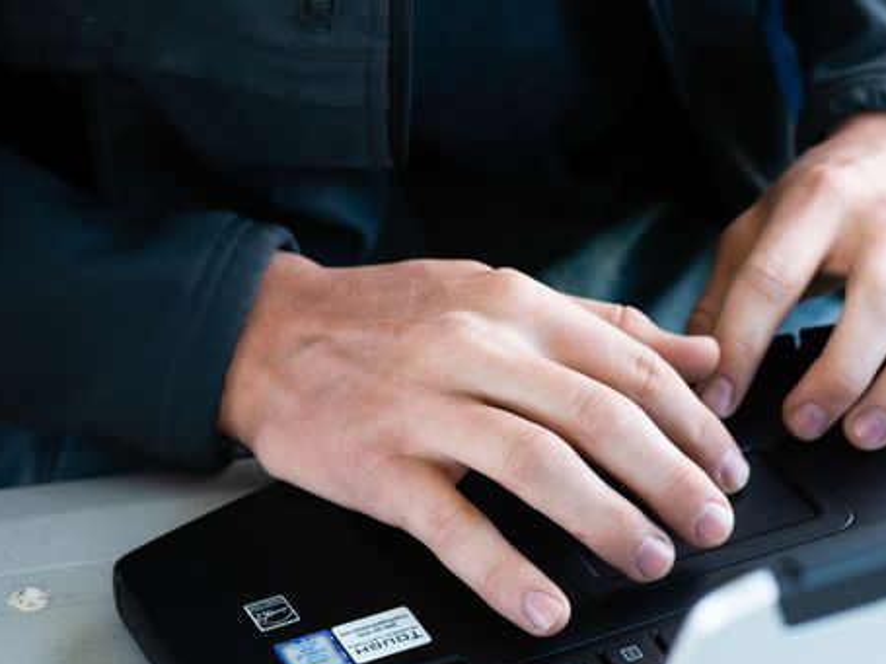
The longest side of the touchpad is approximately 91 millimetres.
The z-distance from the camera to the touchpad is 917 millimetres.
